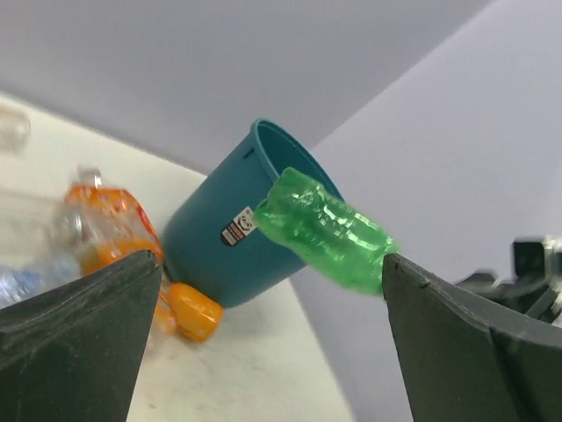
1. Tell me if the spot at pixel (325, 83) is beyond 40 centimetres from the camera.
Yes.
